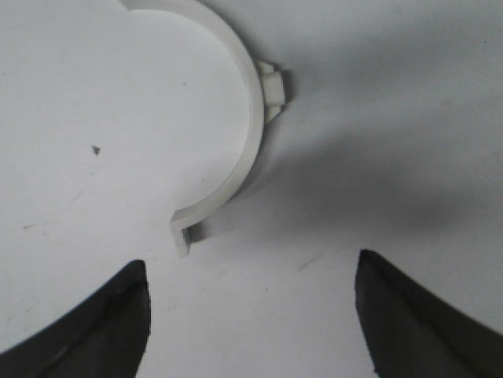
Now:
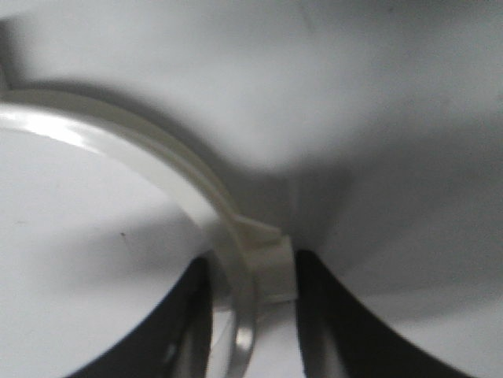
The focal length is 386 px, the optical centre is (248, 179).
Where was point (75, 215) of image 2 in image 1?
[155, 75]
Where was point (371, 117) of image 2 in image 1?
[311, 15]
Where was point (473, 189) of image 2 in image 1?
[372, 55]
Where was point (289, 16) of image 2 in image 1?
out of view
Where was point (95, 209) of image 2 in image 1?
[166, 72]
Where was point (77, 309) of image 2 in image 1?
[152, 139]
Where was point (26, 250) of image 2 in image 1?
[126, 98]
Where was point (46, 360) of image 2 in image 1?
[130, 177]
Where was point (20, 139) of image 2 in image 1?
[130, 30]
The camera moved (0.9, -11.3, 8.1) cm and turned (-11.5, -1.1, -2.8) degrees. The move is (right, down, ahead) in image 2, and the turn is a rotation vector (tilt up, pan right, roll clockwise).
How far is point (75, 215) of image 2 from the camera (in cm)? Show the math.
Same point in image 1: (155, 75)
Lens distortion: small
Without the rotation = (155, 75) rotated by (11.5, 1.1, 2.8) degrees = (163, -18)
Shift in y = -18 - 215 = -233 px
Pixels from centre = -18 - 179 = -197 px
Depth = (focal length * move down - pixels from centre * move ahead) / shift = (386 * (-11.3) - (-197) * 8.1) / (-233) = (-4361.8 - (-1595.7)) / (-233) = -2766.1 / (-233) = 11.9 cm
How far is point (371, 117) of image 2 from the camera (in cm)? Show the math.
Same point in image 1: (311, 15)
Lens distortion: small
Without the rotation = (311, 15) rotated by (11.5, 1.1, 2.8) degrees = (337, -83)
Shift in y = -83 - 117 = -200 px
Pixels from centre = -83 - 179 = -262 px
Depth = (focal length * move down - pixels from centre * move ahead) / shift = (386 * (-11.3) - (-262) * 8.1) / (-200) = (-4361.8 - (-2122.2)) / (-200) = -2239.6 / (-200) = 11.2 cm
